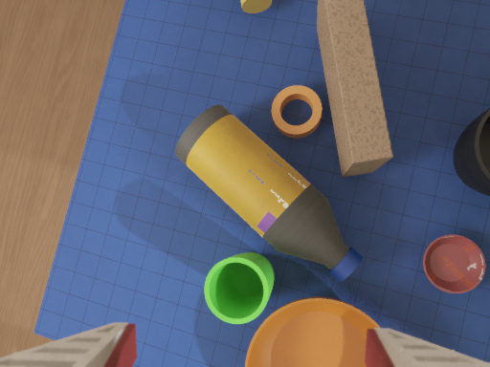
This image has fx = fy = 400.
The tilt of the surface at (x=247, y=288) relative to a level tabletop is 0°.
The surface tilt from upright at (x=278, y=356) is 90°.
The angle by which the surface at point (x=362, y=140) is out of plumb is 90°.
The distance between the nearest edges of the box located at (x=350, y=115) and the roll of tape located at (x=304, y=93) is 0.9 centimetres.
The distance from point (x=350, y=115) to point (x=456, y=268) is 18.7 centimetres.
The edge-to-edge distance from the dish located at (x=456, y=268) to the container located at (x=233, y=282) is 13.6 centimetres.
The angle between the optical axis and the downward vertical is 11°.
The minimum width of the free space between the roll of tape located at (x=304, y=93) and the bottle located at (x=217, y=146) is 2.3 centimetres.
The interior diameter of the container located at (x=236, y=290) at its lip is 4.4 centimetres.
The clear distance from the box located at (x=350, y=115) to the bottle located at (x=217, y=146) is 2.7 centimetres.
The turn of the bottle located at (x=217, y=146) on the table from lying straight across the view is 43°.
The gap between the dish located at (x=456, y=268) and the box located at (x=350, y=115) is 8.2 centimetres.
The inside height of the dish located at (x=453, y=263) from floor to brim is 1.0 centimetres.
